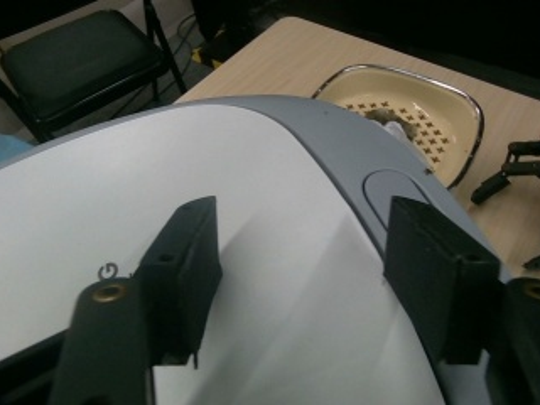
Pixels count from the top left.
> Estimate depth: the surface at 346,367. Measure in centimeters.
~8.3 cm
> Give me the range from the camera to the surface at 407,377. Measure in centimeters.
~8.1 cm
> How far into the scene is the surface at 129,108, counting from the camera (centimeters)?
~140.3 cm
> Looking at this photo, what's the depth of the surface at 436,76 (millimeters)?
~546 mm
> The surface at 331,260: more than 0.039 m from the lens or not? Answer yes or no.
yes
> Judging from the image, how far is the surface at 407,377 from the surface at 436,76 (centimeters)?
~56.1 cm
